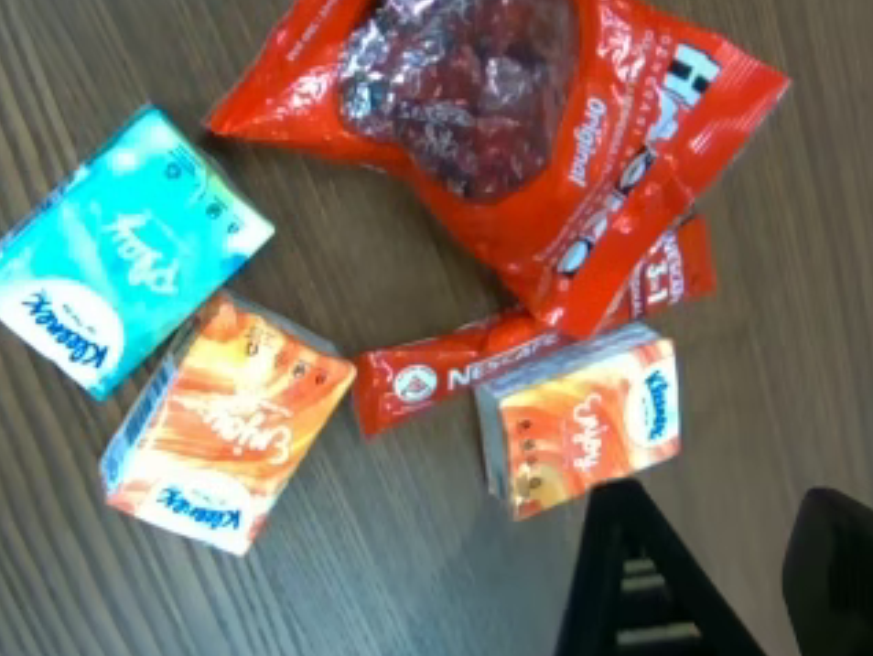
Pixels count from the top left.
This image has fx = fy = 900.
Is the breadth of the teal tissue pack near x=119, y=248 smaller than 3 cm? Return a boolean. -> false
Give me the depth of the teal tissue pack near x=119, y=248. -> About 9.9 in from the camera.
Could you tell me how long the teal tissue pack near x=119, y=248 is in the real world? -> close to 2.8 in
